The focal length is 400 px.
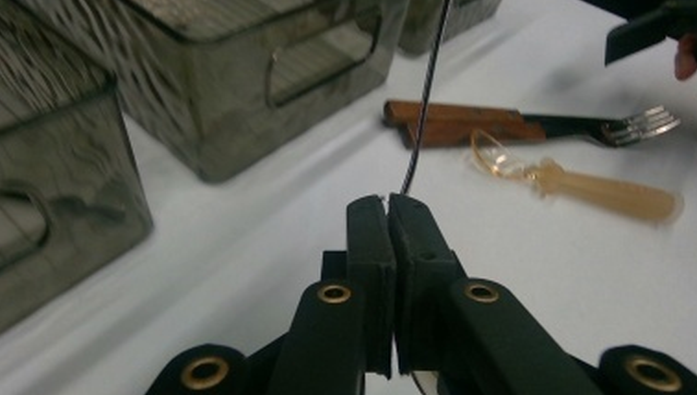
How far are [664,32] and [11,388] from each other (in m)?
0.389

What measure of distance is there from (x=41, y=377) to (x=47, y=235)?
0.162 feet

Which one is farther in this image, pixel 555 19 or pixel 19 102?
pixel 555 19

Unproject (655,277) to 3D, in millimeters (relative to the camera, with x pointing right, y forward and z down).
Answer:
(166, 214, 43)

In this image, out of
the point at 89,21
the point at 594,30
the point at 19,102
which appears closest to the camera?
the point at 89,21

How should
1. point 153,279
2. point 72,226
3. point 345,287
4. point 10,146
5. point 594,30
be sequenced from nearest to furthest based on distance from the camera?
point 345,287
point 10,146
point 72,226
point 153,279
point 594,30

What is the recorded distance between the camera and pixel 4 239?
0.525 feet

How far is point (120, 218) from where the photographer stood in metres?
0.155

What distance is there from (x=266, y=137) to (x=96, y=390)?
127 mm

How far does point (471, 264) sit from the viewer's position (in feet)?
0.647

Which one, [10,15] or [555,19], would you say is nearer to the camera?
[10,15]

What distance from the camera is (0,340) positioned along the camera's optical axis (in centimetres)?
13.9

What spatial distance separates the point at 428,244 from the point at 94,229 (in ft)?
0.417

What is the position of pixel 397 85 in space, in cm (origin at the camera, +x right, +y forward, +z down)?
(3.4, 28.1, -7.8)

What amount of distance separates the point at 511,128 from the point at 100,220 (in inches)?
9.13

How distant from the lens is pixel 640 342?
0.614 ft

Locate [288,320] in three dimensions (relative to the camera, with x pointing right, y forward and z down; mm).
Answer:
(-25, 163, 50)

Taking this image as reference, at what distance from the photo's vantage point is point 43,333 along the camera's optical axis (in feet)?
0.469

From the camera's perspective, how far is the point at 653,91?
13.66 inches

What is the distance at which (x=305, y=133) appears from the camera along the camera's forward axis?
233 mm

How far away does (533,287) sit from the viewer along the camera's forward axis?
19.6 centimetres

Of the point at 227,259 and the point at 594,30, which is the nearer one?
the point at 227,259

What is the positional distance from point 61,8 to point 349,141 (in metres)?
0.158
